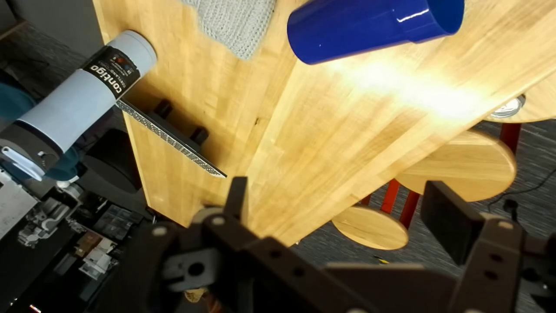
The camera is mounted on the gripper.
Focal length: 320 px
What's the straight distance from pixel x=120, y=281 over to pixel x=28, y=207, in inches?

304.0

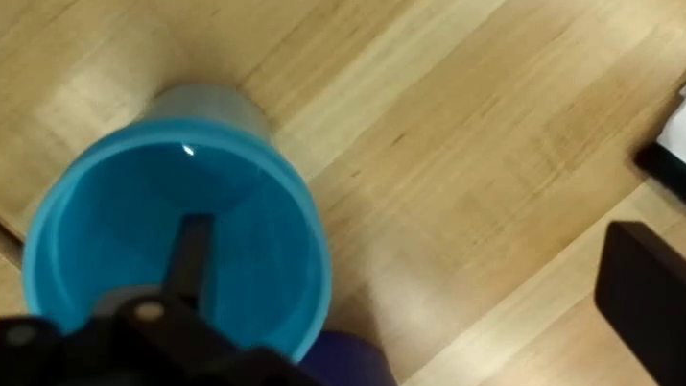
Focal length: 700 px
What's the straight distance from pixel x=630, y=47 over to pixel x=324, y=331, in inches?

7.1

